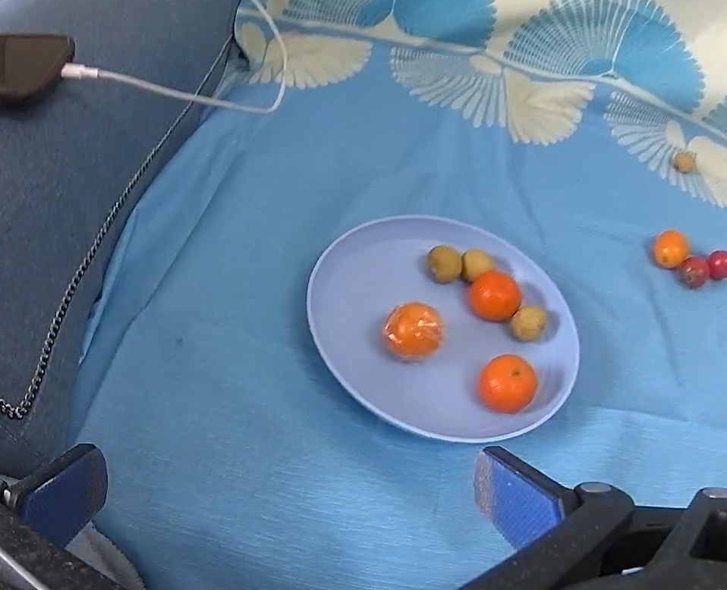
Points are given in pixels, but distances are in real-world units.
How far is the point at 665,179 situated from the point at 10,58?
65.6cm

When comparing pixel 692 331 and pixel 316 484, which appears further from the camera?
pixel 692 331

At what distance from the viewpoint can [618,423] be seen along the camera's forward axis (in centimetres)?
36.4

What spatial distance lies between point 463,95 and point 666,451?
1.414ft

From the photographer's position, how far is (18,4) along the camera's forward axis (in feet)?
1.131

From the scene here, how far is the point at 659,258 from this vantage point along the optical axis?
0.487 metres

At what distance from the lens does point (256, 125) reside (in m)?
0.532

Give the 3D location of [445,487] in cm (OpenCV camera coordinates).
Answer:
(5.0, 11.2, 31.7)

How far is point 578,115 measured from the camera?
0.633 meters

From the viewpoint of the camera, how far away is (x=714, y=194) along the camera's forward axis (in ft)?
1.959

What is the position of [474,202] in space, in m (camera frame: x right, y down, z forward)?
(0.101, -0.082, 0.497)

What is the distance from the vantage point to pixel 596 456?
1.127 feet

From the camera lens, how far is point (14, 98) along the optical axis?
0.842ft

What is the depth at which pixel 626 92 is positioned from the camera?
0.622m

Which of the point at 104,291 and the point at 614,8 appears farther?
the point at 614,8

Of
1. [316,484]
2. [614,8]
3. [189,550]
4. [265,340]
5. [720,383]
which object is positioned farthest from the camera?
[614,8]

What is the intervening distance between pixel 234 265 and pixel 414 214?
0.474 ft

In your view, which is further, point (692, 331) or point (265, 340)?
point (692, 331)

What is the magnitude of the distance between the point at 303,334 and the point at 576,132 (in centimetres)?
44.3

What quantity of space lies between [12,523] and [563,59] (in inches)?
29.08

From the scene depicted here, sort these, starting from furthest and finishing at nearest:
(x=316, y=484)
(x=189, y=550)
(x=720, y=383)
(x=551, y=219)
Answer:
(x=551, y=219)
(x=720, y=383)
(x=316, y=484)
(x=189, y=550)

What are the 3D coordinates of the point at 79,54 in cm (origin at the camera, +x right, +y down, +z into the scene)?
(-18.9, -16.8, 32.6)

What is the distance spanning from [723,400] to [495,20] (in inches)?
19.75
